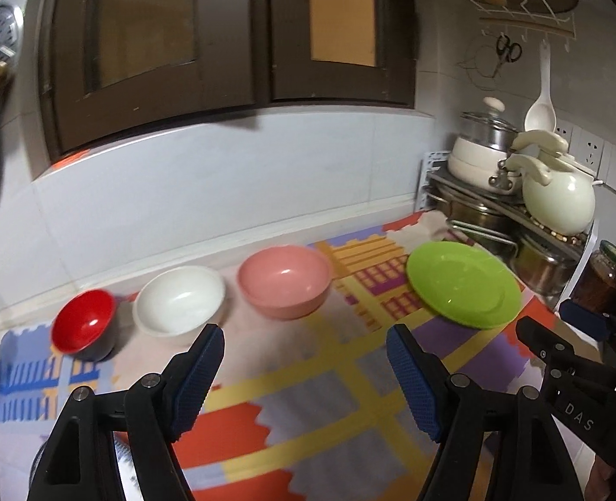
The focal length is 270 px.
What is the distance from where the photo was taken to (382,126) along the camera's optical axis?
1.458ft

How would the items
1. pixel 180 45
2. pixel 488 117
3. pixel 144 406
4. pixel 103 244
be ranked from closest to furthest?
1. pixel 144 406
2. pixel 180 45
3. pixel 103 244
4. pixel 488 117

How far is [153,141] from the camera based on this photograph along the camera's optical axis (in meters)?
0.29

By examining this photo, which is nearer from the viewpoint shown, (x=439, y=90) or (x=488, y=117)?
(x=488, y=117)

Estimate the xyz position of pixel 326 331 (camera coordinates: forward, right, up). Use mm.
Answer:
(329, 24, -104)

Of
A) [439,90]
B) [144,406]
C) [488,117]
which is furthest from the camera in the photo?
[439,90]

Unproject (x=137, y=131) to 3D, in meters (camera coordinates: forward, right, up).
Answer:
(0.294, -0.242, 0.170)

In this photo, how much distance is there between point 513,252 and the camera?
40.9 centimetres

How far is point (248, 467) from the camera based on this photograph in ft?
0.60

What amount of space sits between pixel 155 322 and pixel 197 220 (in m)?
0.17

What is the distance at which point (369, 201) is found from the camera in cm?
52.3

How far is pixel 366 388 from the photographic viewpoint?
259mm

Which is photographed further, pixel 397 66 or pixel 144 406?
pixel 397 66

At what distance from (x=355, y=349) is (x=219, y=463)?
0.20 m

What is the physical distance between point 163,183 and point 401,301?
15.11 inches

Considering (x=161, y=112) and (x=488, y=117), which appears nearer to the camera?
(x=161, y=112)

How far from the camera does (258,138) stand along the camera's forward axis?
36.1cm

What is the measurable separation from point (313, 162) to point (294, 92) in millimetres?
134

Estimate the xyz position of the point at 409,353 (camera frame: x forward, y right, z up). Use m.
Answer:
(0.085, 0.036, -0.036)

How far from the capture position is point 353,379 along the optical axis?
0.27 metres

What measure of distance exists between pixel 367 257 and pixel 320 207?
4.83 inches

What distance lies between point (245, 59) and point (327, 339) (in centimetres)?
36.4

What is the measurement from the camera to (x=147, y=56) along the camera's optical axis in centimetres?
25.9
